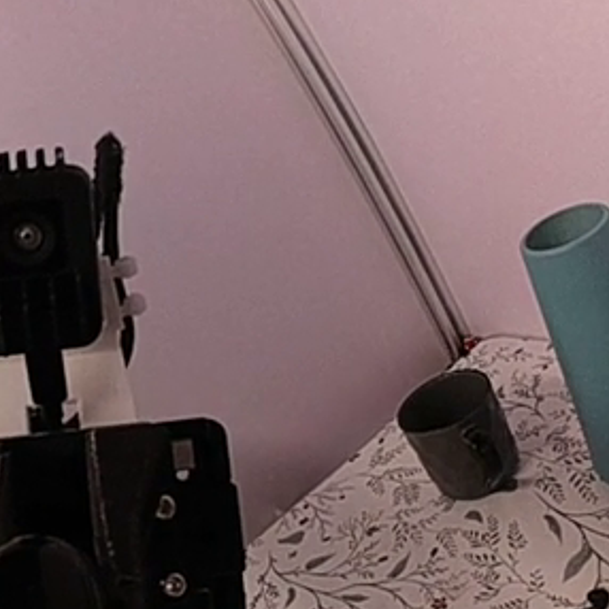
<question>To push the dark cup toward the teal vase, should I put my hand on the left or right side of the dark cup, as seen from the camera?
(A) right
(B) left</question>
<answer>B</answer>
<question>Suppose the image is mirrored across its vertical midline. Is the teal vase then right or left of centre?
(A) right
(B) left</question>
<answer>B</answer>
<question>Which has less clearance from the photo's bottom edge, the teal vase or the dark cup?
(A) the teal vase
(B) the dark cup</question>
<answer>B</answer>
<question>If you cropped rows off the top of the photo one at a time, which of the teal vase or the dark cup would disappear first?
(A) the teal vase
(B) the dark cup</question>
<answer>A</answer>
